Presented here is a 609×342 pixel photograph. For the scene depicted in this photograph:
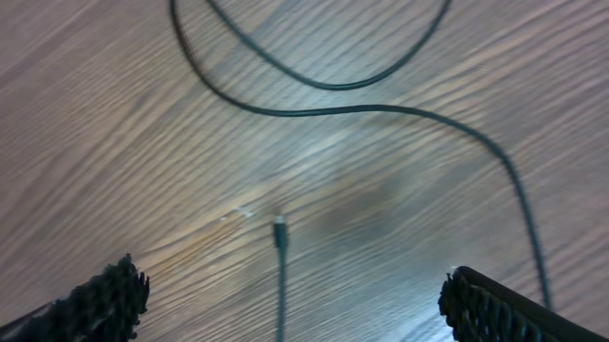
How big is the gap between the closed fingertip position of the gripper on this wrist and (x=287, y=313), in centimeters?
19.0

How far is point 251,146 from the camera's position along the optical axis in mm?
263

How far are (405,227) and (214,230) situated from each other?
0.161 metres

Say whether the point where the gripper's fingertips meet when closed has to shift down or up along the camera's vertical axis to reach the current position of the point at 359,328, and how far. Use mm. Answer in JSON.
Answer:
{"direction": "down", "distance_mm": 98}

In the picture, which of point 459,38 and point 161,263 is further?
point 161,263

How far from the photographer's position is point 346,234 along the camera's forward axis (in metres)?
0.255

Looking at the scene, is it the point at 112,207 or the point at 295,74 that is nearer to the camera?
the point at 295,74

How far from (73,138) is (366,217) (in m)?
0.274

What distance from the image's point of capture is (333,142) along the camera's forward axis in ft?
0.834

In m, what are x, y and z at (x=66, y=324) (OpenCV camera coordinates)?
(-0.048, 0.032, 0.063)

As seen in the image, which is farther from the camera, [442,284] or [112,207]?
[112,207]

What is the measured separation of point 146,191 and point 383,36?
24.2 cm

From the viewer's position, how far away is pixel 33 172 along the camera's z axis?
0.288 m

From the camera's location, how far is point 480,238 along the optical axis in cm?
24.3

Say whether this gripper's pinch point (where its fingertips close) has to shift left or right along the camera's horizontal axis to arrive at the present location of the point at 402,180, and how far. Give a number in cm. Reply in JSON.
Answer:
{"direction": "right", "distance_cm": 8.2}

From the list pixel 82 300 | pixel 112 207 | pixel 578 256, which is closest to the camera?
pixel 82 300

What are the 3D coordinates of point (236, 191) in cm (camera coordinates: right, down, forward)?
(-5.6, 1.9, 26.5)

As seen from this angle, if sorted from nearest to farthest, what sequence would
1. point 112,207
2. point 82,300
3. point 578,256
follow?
1. point 82,300
2. point 578,256
3. point 112,207

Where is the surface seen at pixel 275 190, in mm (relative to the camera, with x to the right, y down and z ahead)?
(-22, 18, 261)

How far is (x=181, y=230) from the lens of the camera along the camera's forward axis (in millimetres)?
272

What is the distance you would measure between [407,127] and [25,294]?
38.4cm

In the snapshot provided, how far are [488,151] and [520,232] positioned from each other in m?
0.068

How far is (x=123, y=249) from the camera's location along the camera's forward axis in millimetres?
279

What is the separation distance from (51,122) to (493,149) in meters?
0.386

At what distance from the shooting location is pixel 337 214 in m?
0.256

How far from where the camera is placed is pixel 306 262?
0.852ft

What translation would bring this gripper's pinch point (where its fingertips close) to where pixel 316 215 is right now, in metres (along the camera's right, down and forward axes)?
(0.012, 0.003, 0.163)
